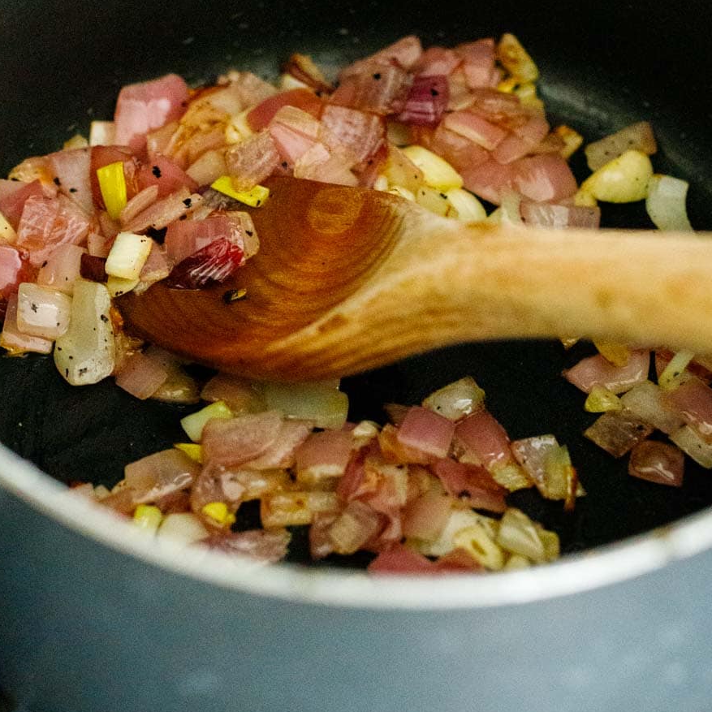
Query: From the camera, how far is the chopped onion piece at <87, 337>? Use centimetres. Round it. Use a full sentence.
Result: Along the camera's viewing axis, the chopped onion piece at <87, 337> is 34 cm out.
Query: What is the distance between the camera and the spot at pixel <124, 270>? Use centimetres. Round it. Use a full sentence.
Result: The distance between the lens and the spot at pixel <124, 270> is 35 cm.
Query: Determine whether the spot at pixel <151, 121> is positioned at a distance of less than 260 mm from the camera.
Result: No.
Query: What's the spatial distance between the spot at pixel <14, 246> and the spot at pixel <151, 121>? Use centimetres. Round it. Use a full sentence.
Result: The Euclidean distance from the spot at pixel <14, 246> to the spot at pixel <151, 121> measures 4 cm.
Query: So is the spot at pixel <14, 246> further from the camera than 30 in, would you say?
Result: No.
